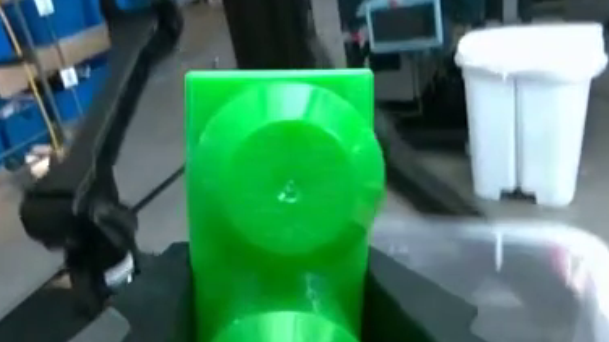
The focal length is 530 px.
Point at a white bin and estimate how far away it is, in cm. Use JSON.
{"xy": [532, 65], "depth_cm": 172.4}
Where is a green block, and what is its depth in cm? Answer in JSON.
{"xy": [284, 156], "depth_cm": 7.7}
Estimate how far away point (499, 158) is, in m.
1.971
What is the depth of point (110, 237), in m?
0.493
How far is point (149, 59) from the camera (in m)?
0.590
